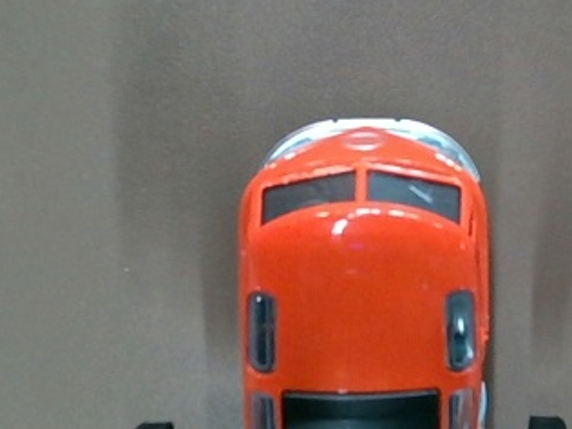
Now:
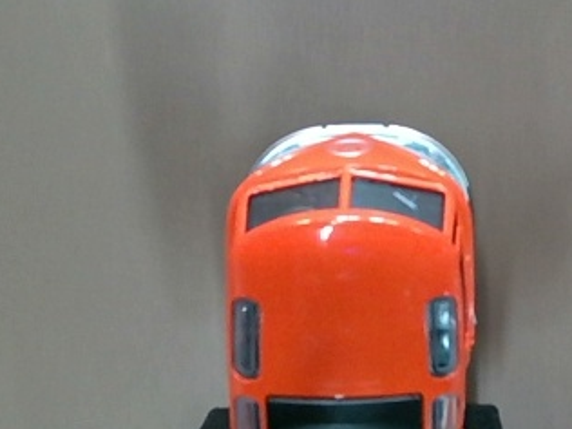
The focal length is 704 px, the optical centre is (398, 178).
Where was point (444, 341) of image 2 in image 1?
moved
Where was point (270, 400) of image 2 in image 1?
moved
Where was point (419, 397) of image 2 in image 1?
moved
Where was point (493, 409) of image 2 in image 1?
on the gripper
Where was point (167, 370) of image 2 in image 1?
out of view
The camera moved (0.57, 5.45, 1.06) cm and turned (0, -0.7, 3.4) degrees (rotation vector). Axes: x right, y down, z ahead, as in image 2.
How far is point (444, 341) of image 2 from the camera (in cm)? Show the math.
Same point in image 1: it moved, so can't triangulate
Estimated depth ≈ 12.2 cm
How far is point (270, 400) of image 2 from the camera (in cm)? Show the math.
Same point in image 1: it moved, so can't triangulate
Estimated depth ≈ 12.0 cm
